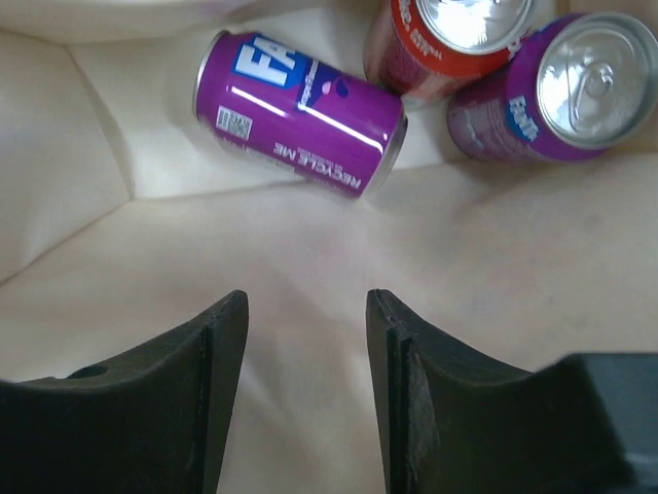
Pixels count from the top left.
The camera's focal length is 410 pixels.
Estimate the extra distance from the camera to point (423,423) compared with point (601,385). In centimeters, please. Digits only.
4.8
For my depth test, please say which of point (503,438) and point (615,113) is the farther object.
point (615,113)
How far off is point (429,116) from point (543,42) (centimeters)? Digits only.
10.7
What's the as-the-crow-flies distance from point (503,438) to point (615,113) (centimeters)? Digits only.
17.8
So which is further, point (429,116) or point (595,442)?
point (429,116)
Point (543,42) — depth (centimeters)? Digits only.
17.2
